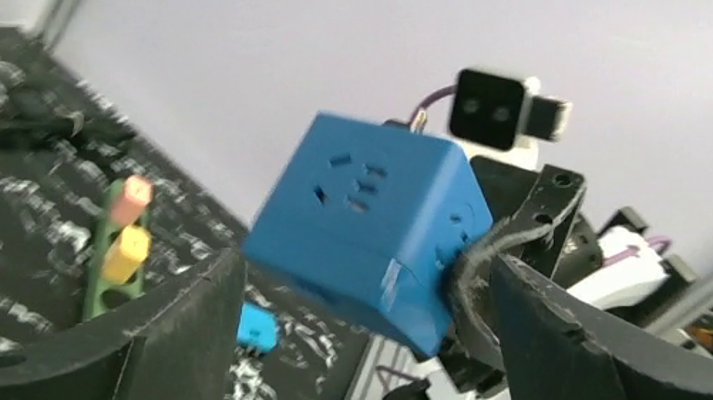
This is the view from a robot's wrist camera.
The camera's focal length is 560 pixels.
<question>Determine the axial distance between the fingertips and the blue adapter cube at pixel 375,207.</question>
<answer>0.9 in</answer>
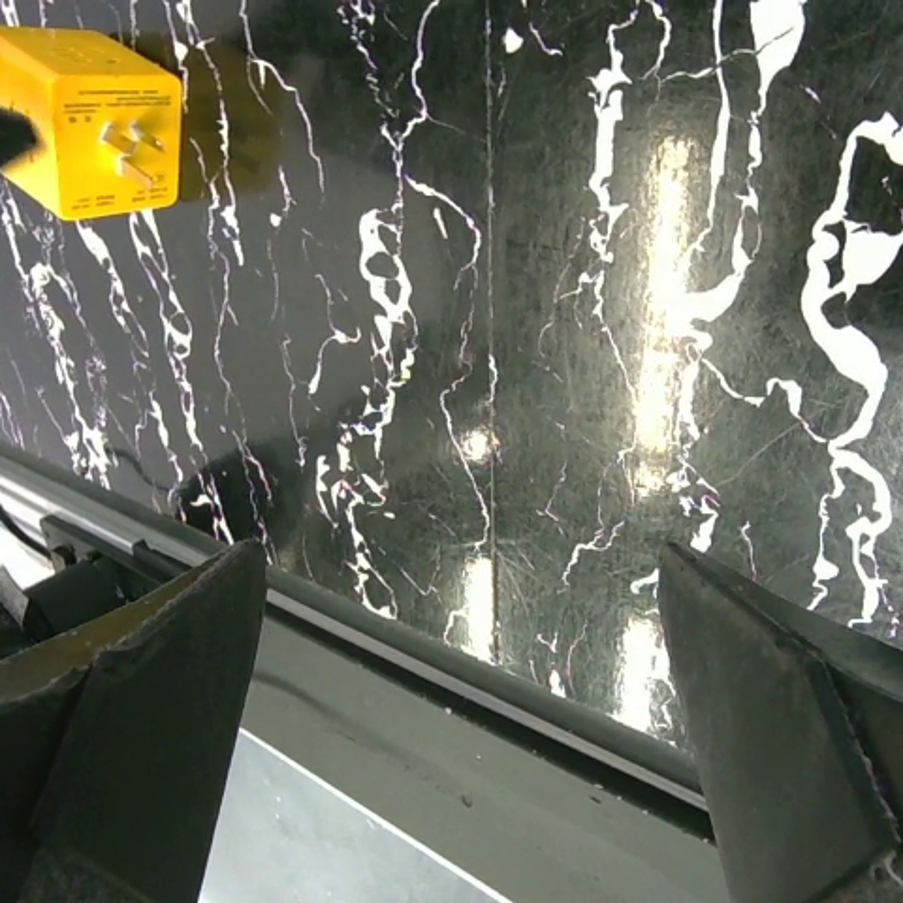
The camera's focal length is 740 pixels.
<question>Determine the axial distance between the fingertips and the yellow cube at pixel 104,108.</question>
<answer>8.7 in</answer>
